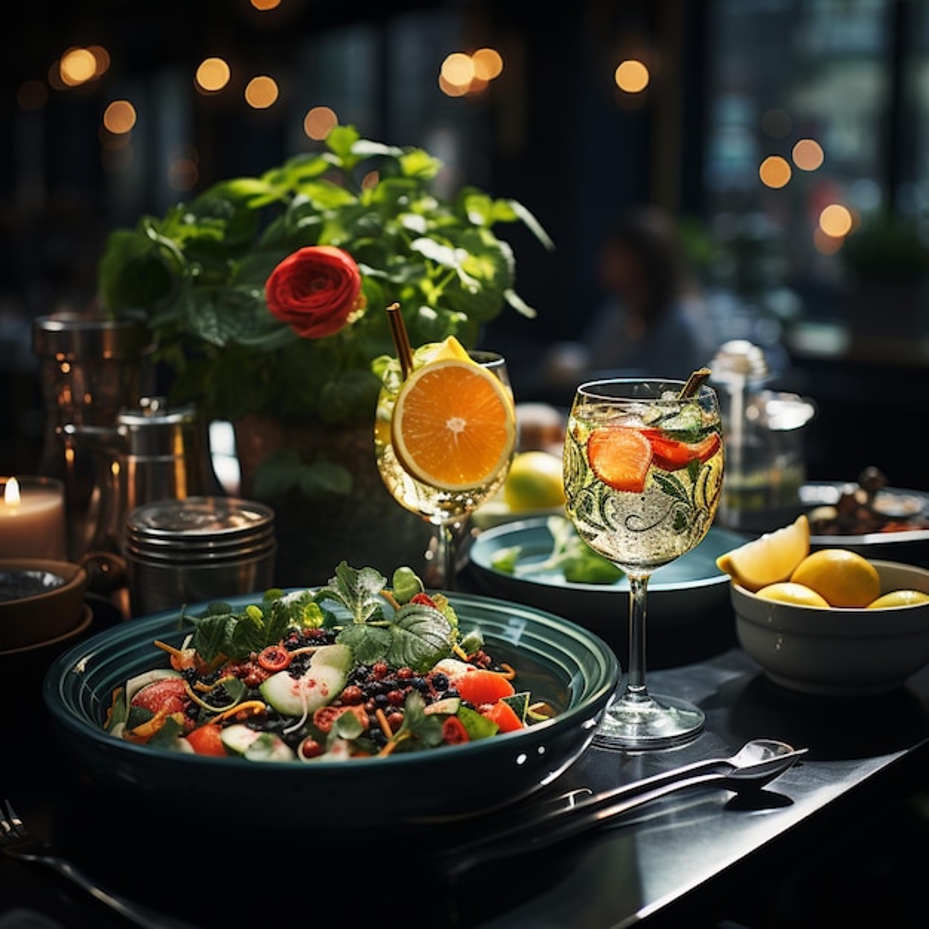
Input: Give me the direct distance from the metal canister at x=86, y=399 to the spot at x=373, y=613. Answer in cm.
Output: 34.5
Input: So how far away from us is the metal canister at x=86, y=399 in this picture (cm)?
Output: 134.9
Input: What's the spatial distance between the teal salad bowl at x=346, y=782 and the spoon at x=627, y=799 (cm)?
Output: 15.3
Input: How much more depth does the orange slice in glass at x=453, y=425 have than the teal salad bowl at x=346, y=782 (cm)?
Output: 24.1
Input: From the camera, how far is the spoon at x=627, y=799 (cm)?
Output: 100.5
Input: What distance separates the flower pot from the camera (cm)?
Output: 130.2
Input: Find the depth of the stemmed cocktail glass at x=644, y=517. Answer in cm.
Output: 109.3
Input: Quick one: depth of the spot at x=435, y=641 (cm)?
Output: 104.2
